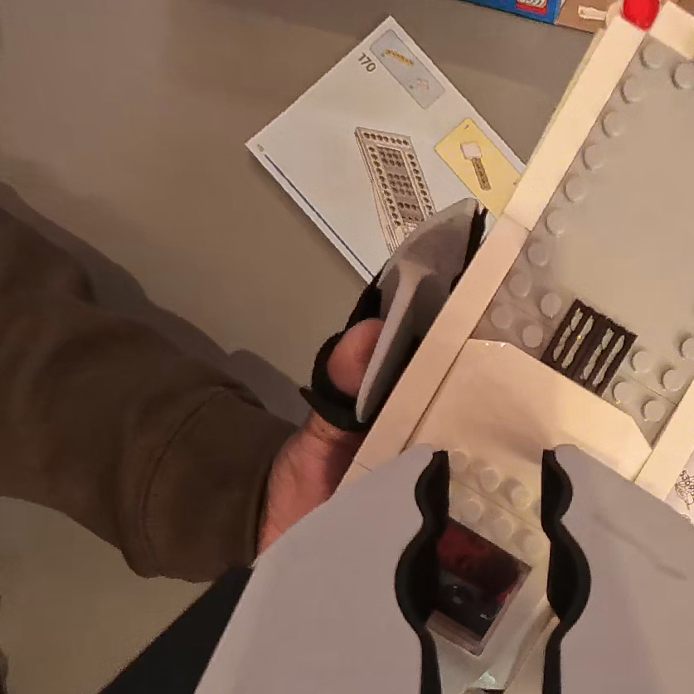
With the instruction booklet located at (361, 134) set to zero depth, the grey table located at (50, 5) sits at 2.9 in.
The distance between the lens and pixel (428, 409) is 6.0 in.
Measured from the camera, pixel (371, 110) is 19.1 in away.
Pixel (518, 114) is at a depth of 18.4 in.
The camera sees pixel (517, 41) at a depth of 18.8 in.
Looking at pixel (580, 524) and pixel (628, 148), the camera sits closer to pixel (580, 524).
